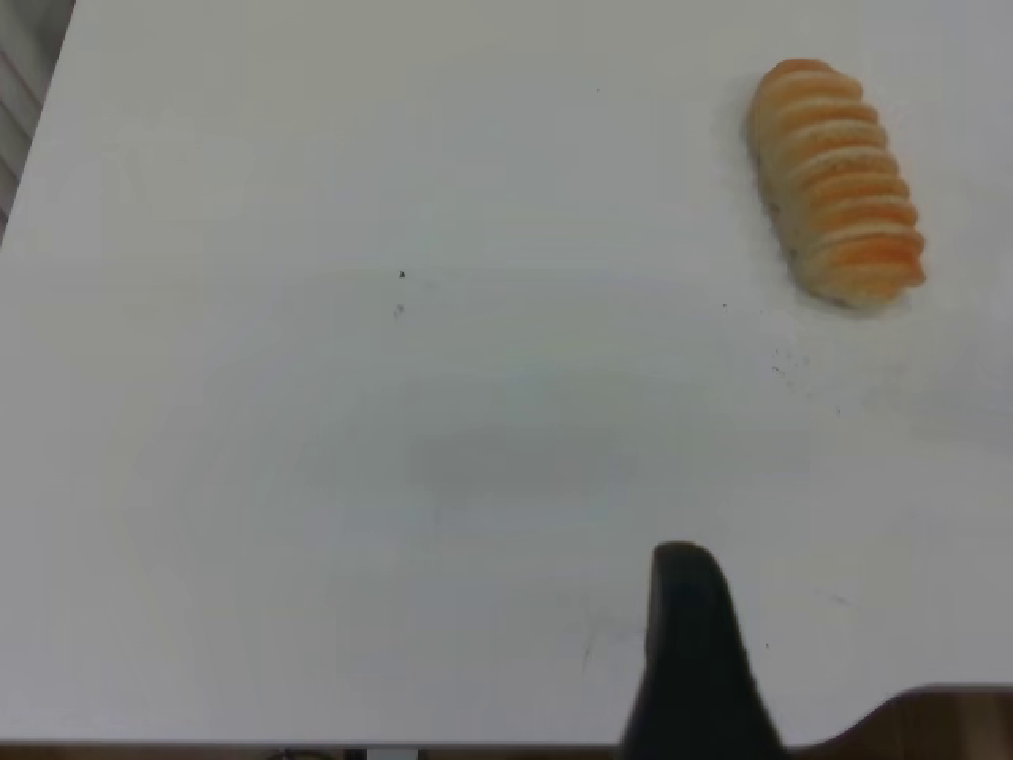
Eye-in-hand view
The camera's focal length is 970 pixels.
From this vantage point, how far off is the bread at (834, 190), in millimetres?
About 449mm.
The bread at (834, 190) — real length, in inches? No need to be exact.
It comes to about 5in.
